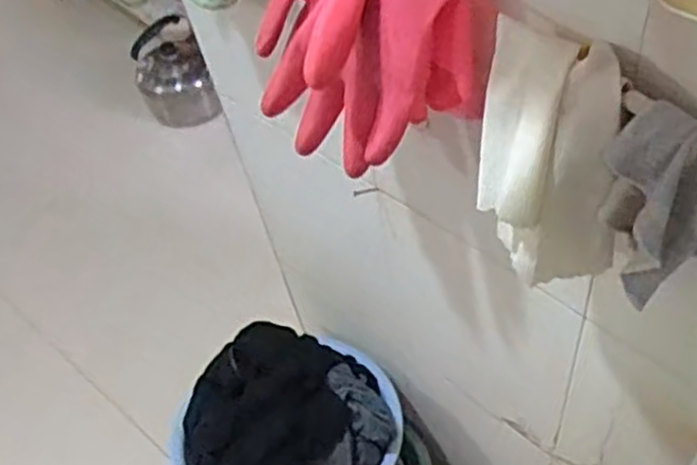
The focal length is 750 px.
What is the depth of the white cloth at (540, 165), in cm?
46.6
